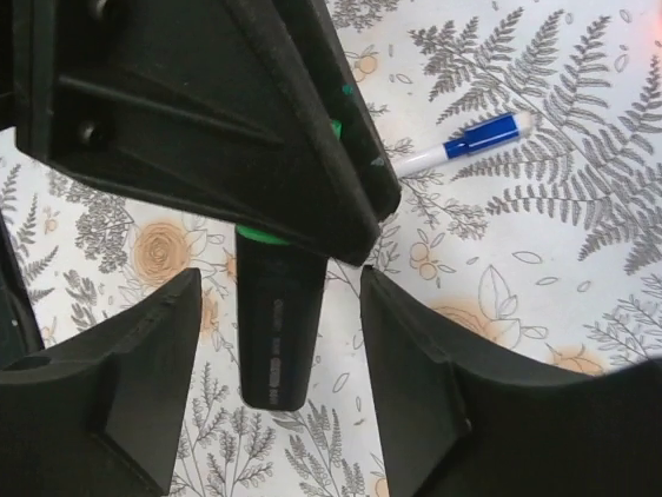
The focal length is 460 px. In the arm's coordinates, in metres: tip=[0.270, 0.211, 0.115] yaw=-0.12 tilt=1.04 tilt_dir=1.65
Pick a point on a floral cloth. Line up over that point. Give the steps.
Floral cloth: pixel (529, 240)
Spot straight below the gripper: (281, 279)
Gap right in the picture ~ 0.089 m
Gap up in the picture ~ 0.018 m
Picture right, in the arm's axes = (cos(yaw), sin(yaw)) = (cos(-0.12), sin(-0.12)) = (0.993, -0.120)
Picture up, in the arm's axes = (-sin(yaw), cos(yaw)) = (0.120, 0.993)
Move = gap right * picture right + gap up * picture up = 0.089 * (0.993, -0.120) + 0.018 * (0.120, 0.993) = (0.091, 0.007) m
Goal = tip + move = (0.270, 0.211) + (0.091, 0.007) = (0.361, 0.218) m
Distance to move = sqrt(0.091**2 + 0.007**2) = 0.091 m
Lined up already (within 0.02 m)? 0.091 >= 0.02, so no
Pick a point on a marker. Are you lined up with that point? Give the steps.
Marker: pixel (509, 126)
Spot straight below the gripper: (281, 279)
Gap right in the picture ~ 0.081 m
Gap up in the picture ~ 0.069 m
Picture right, in the arm's axes = (cos(yaw), sin(yaw)) = (cos(-0.12), sin(-0.12)) = (0.993, -0.120)
Picture up, in the arm's axes = (-sin(yaw), cos(yaw)) = (0.120, 0.993)
Move = gap right * picture right + gap up * picture up = 0.081 * (0.993, -0.120) + 0.069 * (0.120, 0.993) = (0.089, 0.059) m
Goal = tip + move = (0.270, 0.211) + (0.089, 0.059) = (0.359, 0.270) m
Distance to move = sqrt(0.089**2 + 0.059**2) = 0.107 m
Lined up (within 0.02 m)? 0.107 >= 0.02, so no
